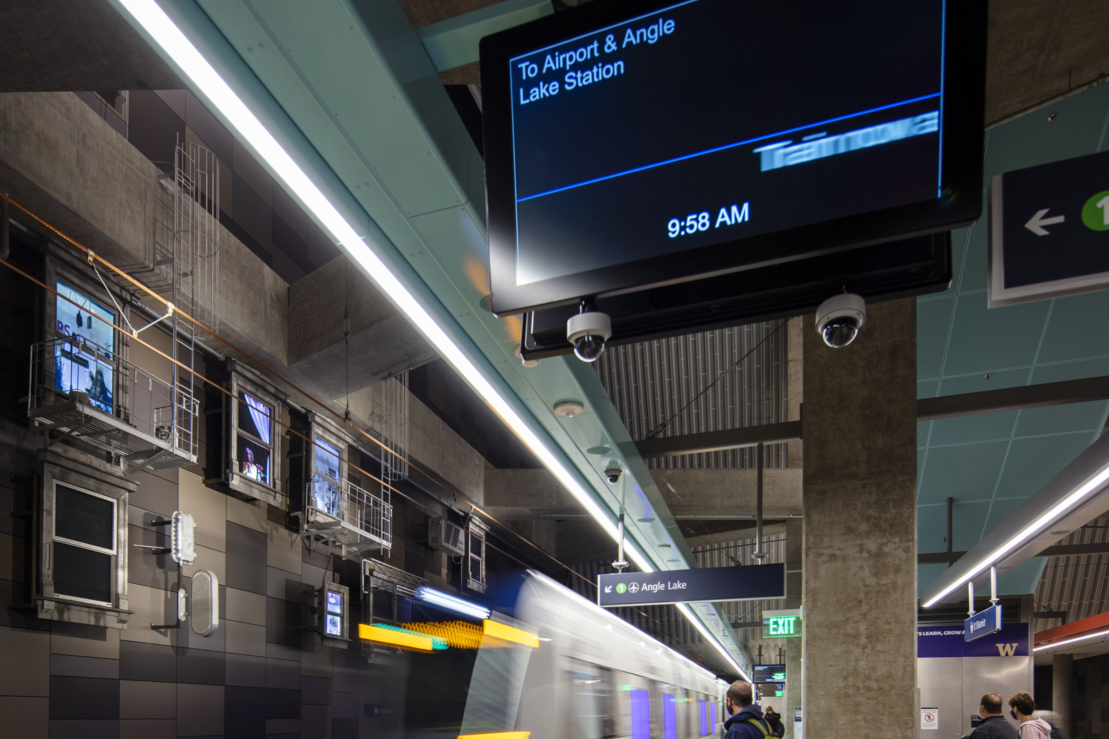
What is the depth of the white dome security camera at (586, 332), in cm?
315.8
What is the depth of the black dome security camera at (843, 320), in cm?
294.7
